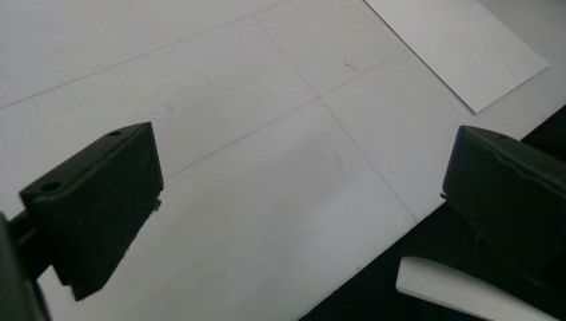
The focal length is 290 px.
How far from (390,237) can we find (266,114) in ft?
0.371

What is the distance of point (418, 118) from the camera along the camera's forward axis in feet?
0.707

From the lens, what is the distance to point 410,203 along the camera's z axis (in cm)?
18.8

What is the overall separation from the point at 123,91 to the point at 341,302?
0.190m

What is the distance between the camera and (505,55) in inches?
9.96

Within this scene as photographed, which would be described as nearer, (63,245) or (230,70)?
(63,245)

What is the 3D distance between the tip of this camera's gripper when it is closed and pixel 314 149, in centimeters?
8.9

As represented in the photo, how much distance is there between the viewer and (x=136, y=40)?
0.210 meters

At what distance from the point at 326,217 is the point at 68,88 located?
7.33 inches

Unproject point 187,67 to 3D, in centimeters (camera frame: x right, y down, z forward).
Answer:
(-6.8, -6.7, 20.7)

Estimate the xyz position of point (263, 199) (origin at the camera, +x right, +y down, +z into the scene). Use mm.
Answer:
(-12, 24, 177)

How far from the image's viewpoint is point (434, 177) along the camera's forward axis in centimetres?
19.8

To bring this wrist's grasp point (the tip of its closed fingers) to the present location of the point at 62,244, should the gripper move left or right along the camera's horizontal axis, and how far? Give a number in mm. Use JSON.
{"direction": "left", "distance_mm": 48}

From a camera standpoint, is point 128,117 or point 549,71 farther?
point 549,71

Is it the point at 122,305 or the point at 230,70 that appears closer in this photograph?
the point at 122,305

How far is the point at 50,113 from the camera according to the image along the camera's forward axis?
0.180m

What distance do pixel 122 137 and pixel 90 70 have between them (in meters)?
0.160

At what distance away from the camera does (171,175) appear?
0.574 feet

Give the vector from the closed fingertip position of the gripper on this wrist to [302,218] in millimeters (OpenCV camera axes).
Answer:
(7, 40, 68)

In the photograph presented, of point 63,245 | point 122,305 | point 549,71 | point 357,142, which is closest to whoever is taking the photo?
point 63,245

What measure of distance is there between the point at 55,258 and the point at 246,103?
0.157 m

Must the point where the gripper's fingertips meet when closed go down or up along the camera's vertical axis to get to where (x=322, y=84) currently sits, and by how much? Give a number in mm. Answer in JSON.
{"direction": "up", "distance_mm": 52}

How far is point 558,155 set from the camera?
229 mm

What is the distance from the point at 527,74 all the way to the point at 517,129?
0.062 m

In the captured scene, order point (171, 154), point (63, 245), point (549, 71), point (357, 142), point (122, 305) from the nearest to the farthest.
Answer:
point (63, 245)
point (122, 305)
point (171, 154)
point (357, 142)
point (549, 71)

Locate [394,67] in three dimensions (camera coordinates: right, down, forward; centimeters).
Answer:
(8.9, -7.5, 23.2)

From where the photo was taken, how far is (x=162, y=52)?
0.686 feet
